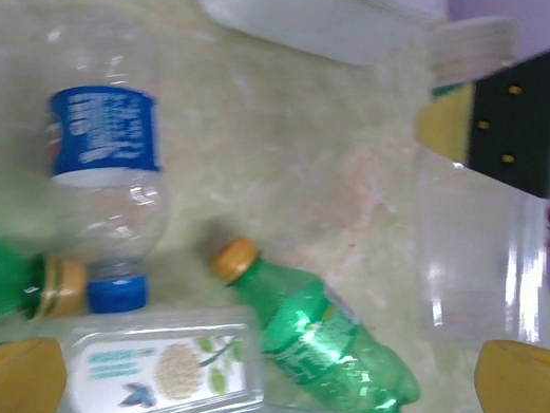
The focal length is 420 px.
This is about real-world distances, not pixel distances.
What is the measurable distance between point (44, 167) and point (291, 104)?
8.08 inches

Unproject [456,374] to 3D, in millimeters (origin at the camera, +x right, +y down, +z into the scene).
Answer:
(176, 163, 404)

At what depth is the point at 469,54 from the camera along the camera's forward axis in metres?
0.199

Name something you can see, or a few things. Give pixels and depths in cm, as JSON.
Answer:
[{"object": "crushed green plastic bottle", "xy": [333, 348], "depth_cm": 24.9}]

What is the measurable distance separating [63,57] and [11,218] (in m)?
0.106

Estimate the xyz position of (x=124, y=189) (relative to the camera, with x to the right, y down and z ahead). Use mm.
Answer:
(-73, -8, 199)

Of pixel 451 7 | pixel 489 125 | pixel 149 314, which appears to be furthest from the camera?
pixel 451 7

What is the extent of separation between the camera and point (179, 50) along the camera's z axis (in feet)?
1.001

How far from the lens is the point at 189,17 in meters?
0.317

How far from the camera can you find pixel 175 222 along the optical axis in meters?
0.271

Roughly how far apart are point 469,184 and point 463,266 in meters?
0.044

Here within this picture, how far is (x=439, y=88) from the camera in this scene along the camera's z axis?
0.674 feet

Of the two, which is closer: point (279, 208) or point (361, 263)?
point (279, 208)

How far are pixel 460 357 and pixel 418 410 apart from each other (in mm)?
83

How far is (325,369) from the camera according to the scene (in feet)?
0.822

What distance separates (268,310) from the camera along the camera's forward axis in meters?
0.251

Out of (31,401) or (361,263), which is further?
(361,263)

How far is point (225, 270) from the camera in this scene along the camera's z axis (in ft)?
0.832
